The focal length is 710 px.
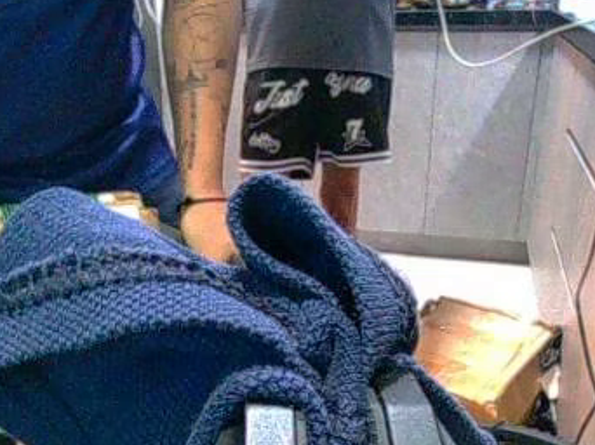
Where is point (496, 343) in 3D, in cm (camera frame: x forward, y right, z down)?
(127.8, 35.4, 21.8)

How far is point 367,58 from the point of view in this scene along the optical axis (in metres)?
1.259

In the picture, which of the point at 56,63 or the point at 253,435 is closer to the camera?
the point at 253,435

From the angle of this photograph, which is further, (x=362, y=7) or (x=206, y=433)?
(x=362, y=7)

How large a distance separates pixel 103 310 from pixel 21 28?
0.543 m

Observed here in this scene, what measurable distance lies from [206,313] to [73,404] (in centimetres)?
3.0

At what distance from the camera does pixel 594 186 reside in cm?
117.5

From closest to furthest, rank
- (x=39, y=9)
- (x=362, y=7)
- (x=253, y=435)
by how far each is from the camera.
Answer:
(x=253, y=435) < (x=39, y=9) < (x=362, y=7)

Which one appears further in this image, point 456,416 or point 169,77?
point 169,77

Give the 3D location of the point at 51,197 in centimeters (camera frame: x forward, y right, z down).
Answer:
(10.9, -3.9, -0.4)

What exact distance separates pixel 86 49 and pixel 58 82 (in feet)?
0.123

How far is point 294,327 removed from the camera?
95 mm

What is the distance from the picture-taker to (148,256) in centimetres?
9.7

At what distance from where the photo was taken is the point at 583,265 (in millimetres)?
1192

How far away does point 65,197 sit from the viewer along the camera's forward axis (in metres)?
0.109

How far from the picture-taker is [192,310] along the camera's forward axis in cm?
9.0

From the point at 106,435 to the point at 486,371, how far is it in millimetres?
1182

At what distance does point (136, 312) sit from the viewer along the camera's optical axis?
91 mm

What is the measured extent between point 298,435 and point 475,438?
0.038 m

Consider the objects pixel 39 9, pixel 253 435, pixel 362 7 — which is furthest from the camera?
pixel 362 7

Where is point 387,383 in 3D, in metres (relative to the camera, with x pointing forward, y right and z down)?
(0.093, 0.012, 0.021)

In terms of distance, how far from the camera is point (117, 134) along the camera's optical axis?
66.9 cm

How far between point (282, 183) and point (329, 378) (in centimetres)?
3.0
